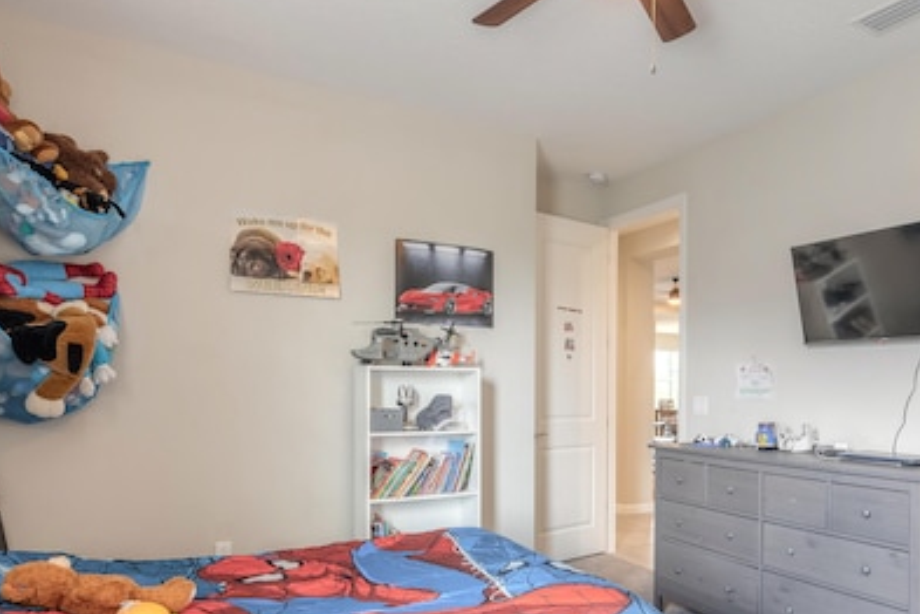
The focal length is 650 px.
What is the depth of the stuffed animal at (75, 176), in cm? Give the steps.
Edges: (63, 134), (93, 210)
Physical span ≈ 32.8 cm
Apparent span = √((93 − 63)² + (210 − 134)²) = 82 px
Depth = focal length × physical span ÷ apparent span = 650 × 32.8 ÷ 82 = 260.0 cm
